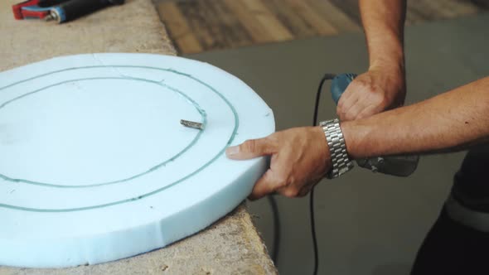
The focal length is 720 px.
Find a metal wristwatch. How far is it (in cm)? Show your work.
Location: (336, 148)
Endpoints: (331, 120), (341, 175)
Size in the image = √((341 − 331)² + (175 − 120)²) = 56 px
Real size ≈ 6.8 cm
Distance = focal length × real size / size in the image = 720 × 6.8 / 56 = 87.4 cm
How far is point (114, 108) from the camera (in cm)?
94.0
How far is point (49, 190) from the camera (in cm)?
80.6
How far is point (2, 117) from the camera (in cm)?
92.9
